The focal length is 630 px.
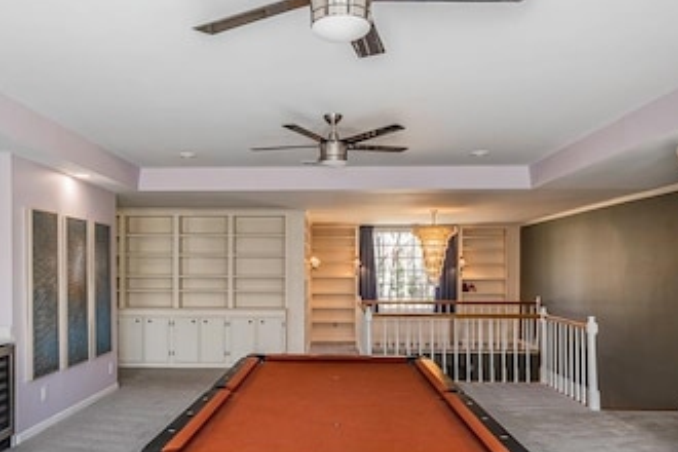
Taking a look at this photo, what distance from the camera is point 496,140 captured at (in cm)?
586

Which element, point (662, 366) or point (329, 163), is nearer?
point (329, 163)

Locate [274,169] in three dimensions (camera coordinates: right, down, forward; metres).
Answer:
(-0.74, -0.61, 7.15)

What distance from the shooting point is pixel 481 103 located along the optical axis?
460cm

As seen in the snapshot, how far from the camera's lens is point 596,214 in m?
9.29

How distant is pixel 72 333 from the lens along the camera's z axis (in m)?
6.04

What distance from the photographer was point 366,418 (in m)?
2.75

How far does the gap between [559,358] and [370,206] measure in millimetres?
3217

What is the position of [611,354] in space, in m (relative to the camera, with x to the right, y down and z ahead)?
(3.75, 1.80, 8.72)

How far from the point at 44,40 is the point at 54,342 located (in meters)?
3.28

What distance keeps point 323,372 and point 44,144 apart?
2.83 meters

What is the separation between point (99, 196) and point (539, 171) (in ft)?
15.9

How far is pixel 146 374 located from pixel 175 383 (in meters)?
0.85

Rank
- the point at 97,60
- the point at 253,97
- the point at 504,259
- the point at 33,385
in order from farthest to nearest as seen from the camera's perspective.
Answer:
the point at 504,259
the point at 33,385
the point at 253,97
the point at 97,60

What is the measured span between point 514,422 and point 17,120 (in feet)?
16.1

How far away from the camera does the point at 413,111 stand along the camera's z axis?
4.80 metres

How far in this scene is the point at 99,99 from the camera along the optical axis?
4425 mm

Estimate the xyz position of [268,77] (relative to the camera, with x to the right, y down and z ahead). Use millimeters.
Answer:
(-444, -901, 3958)

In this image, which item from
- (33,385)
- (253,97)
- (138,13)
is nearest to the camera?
(138,13)

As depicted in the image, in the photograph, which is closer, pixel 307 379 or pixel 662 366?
pixel 307 379

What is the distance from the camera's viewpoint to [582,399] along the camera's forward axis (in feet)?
21.8

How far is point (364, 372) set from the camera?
402cm

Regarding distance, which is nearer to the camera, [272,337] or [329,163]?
[329,163]
